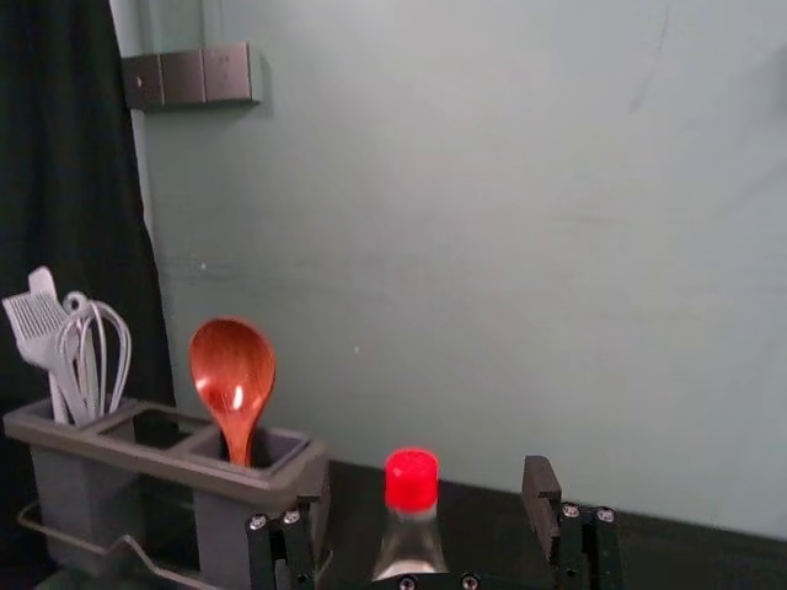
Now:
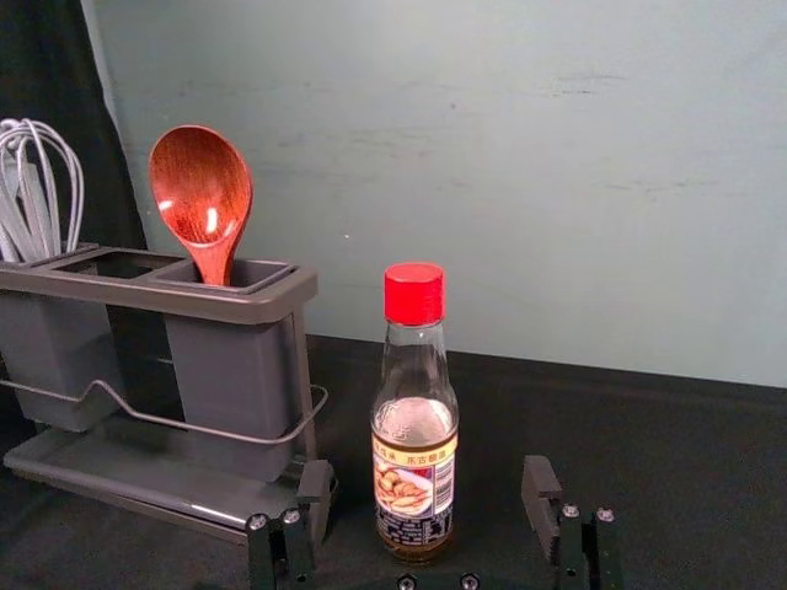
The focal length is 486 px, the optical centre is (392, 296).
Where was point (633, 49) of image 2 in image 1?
[621, 196]
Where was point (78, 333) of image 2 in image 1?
[110, 484]
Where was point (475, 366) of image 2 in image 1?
[476, 502]
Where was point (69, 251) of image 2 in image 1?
[112, 410]
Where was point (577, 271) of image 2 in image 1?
[578, 391]
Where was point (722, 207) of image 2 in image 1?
[714, 337]
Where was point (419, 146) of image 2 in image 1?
[428, 272]
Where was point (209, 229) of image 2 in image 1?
[236, 403]
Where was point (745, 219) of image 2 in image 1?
[737, 349]
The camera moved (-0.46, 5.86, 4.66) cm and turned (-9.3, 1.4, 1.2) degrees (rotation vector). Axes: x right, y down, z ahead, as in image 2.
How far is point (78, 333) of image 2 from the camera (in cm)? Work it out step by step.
Same point in image 1: (110, 484)
Lens distortion: small
Without the rotation = (110, 484) rotated by (9.3, -1.4, -1.2) degrees = (111, 406)
Parallax in y = 406 - 333 = 73 px
Pixels from centre = 406 - 296 = 110 px
Depth = (focal length * move down - pixels from centre * move ahead) / parallax = (486 * 5.86 - 110 * 4.66) / 73 = (2847.96 - 512.6) / 73 = 2335.36 / 73 = 32.0 cm
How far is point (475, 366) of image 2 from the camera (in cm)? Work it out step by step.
Same point in image 1: (476, 502)
Lens distortion: small
Without the rotation = (476, 502) rotated by (9.3, -1.4, -1.2) degrees = (463, 412)
Parallax in y = 412 - 366 = 46 px
Pixels from centre = 412 - 296 = 116 px
Depth = (focal length * move down - pixels from centre * move ahead) / parallax = (486 * 5.86 - 116 * 4.66) / 46 = (2847.96 - 540.56) / 46 = 2307.4 / 46 = 50.2 cm
